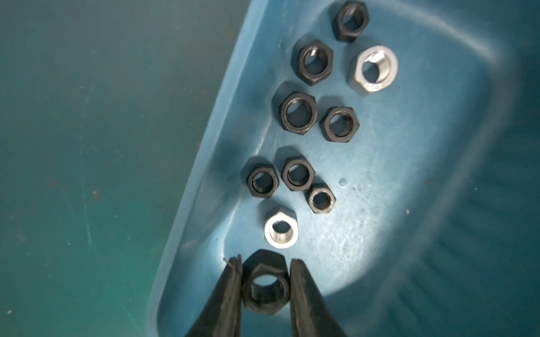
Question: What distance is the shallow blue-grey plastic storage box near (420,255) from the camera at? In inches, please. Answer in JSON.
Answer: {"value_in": 5.2}

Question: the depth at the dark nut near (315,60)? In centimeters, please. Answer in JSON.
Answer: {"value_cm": 11.6}

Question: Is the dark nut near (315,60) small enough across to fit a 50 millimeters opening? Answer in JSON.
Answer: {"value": true}

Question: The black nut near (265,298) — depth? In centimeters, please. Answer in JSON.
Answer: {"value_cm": 8.7}

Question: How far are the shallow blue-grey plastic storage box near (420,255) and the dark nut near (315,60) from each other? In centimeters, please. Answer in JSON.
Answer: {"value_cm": 14.4}

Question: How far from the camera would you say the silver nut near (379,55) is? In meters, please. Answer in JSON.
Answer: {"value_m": 0.111}

